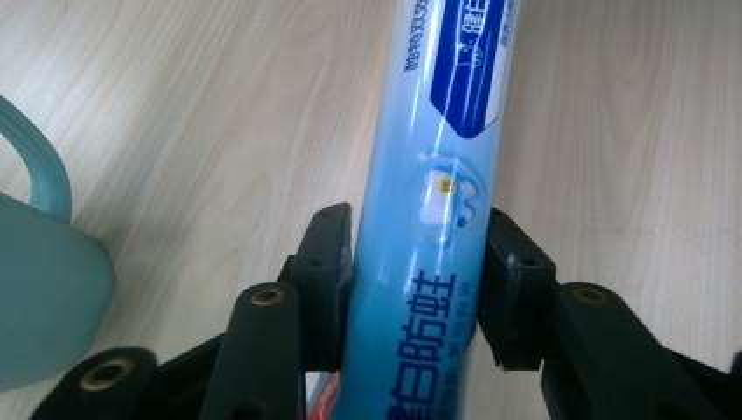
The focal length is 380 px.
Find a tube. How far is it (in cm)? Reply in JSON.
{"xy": [429, 175], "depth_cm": 7.6}
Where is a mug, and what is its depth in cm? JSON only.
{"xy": [44, 289], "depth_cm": 14.0}
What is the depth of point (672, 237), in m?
0.17
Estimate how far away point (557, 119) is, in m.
0.19
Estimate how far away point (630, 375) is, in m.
0.05
